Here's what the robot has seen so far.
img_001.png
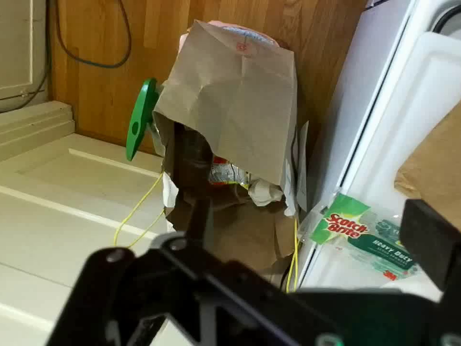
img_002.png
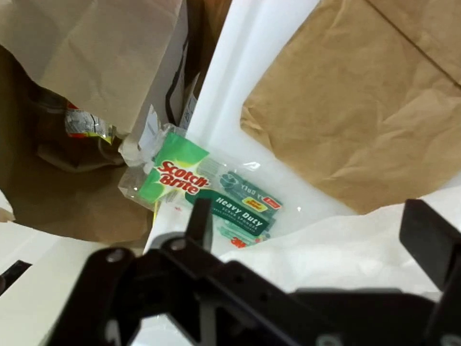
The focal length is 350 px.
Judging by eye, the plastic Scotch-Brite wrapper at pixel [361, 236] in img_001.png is 15.5 inches from the camera.
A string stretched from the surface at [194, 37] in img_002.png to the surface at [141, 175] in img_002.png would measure 13.4 inches.
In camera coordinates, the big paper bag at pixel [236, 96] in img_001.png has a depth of 22.2 inches.
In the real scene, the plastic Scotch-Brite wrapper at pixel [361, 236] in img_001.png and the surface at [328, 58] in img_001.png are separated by 38.2 inches, point to point.
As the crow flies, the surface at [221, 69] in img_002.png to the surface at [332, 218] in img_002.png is 6.1 inches.
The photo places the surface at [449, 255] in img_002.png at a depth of 4.8 inches.
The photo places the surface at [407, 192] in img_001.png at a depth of 14.5 inches.
